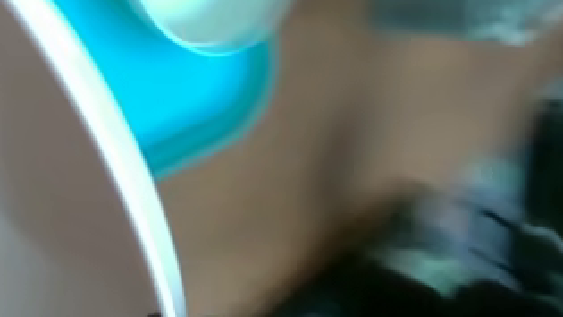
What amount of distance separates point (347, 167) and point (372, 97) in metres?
0.07

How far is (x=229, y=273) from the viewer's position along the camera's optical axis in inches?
18.20

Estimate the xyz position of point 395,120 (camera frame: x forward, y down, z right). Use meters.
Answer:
(0.609, -0.038, 0.111)

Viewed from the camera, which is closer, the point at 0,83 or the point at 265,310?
the point at 0,83

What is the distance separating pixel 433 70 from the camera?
641mm

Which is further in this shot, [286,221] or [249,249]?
[286,221]

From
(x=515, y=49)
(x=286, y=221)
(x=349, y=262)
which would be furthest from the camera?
(x=515, y=49)

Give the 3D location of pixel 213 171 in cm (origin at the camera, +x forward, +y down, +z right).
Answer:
(41.2, 0.9, -4.9)

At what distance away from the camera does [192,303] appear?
437mm

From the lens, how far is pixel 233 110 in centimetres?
41.0

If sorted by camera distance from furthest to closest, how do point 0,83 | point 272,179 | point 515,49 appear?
point 515,49 → point 272,179 → point 0,83

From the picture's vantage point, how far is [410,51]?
589 millimetres

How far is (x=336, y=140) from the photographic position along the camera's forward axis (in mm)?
531

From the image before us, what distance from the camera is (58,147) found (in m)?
0.10

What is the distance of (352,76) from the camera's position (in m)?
0.52

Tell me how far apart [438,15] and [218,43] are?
0.662 ft

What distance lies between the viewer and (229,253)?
1.494 ft

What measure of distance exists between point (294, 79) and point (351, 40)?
7.8 centimetres

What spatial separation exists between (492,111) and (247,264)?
1.531 feet

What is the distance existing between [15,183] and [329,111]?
0.41 m

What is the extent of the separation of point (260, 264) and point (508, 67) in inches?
18.94

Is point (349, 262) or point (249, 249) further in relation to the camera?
point (349, 262)

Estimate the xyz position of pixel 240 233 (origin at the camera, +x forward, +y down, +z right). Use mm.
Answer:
(458, 59, -34)
